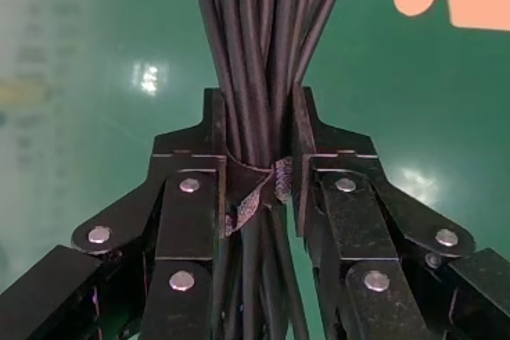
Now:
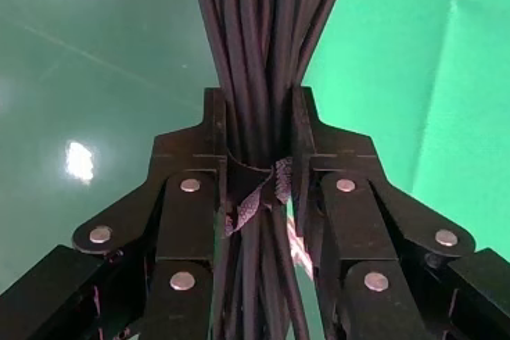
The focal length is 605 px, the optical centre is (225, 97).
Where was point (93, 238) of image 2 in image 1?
on the gripper
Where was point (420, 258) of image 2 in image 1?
on the gripper
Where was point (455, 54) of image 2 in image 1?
out of view
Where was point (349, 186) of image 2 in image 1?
on the gripper
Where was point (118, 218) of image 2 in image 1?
on the gripper
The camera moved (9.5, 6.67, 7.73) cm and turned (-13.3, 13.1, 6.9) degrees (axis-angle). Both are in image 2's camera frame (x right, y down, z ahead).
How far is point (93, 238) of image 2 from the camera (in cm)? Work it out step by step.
Match in image 1: it moves with the camera, so can't triangulate
Depth ≈ 10.9 cm
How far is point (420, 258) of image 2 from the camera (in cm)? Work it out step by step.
Match in image 1: it moves with the camera, so can't triangulate
Depth ≈ 10.7 cm
